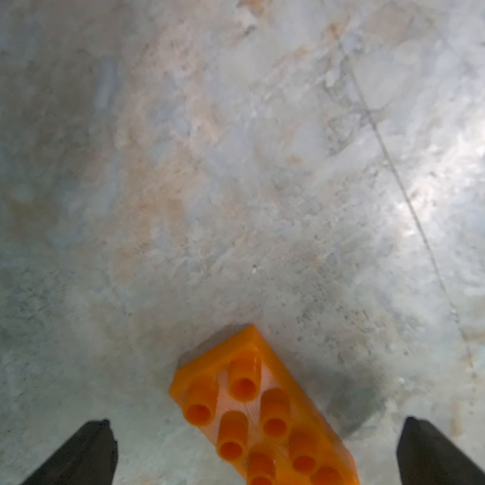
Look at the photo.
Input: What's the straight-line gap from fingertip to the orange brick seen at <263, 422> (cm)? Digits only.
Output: 0.4
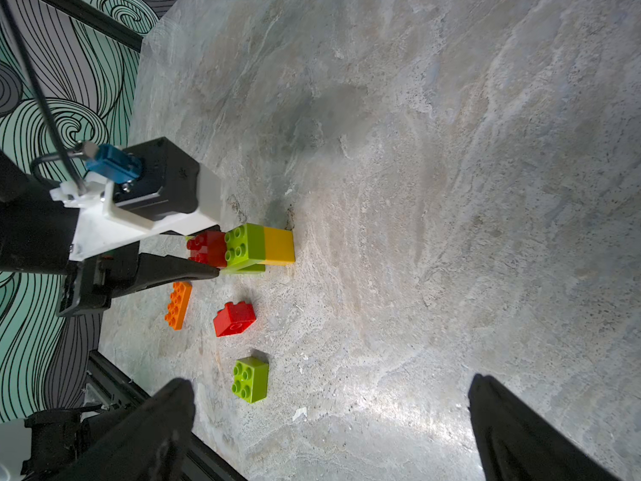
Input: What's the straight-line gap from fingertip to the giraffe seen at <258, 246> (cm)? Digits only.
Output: 18.2
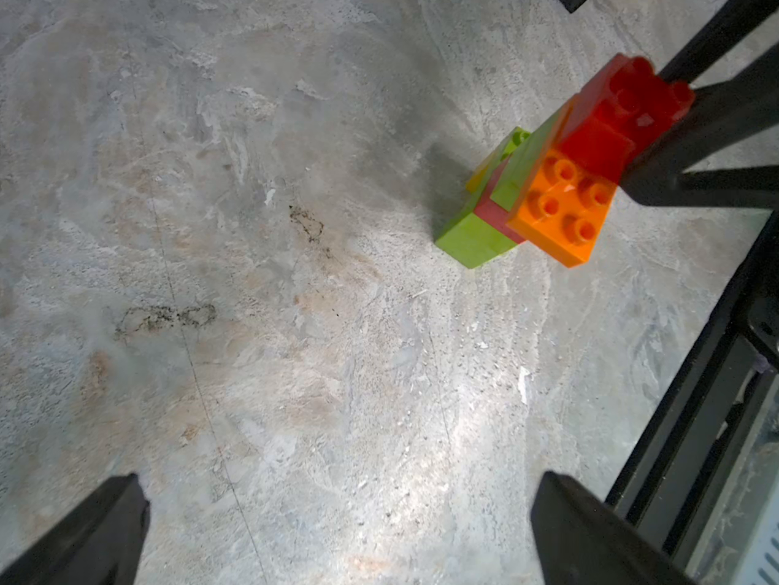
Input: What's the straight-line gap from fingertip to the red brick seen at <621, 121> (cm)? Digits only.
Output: 15.6
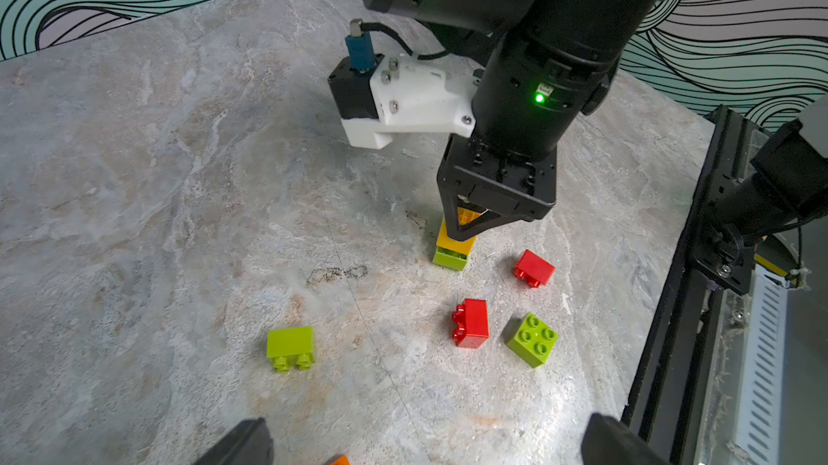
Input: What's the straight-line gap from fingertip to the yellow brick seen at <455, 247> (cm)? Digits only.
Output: 22.5
